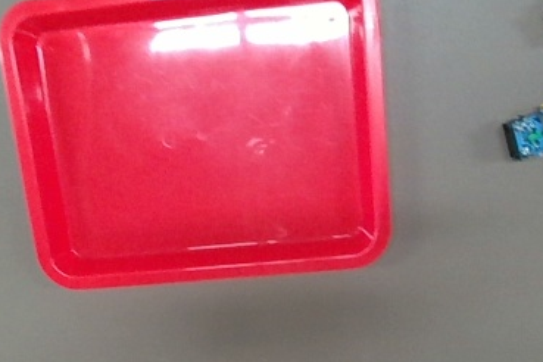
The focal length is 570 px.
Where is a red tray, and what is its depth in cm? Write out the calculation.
Pixel: (200, 119)
Edges: (17, 148), (383, 111)
Size in the image = sqrt((383 - 17)^2 + (148 - 111)^2) = 368 px
Actual size: about 33.2 cm
Distance = focal length * actual size / size in the image = 570 * 33.2 / 368 = 51.4 cm
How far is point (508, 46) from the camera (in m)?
0.504
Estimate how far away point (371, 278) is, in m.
0.557
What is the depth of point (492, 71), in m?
0.510
